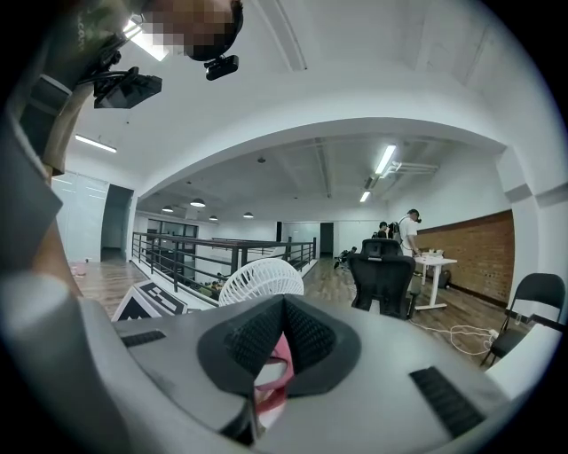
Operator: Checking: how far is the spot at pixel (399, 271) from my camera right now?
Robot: 67.5 centimeters
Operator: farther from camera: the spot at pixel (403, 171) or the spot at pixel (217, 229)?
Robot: the spot at pixel (217, 229)
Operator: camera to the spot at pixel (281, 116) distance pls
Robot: 119.1 centimeters
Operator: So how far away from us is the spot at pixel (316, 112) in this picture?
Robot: 105.2 centimeters
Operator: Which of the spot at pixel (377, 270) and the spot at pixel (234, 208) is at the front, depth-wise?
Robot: the spot at pixel (377, 270)
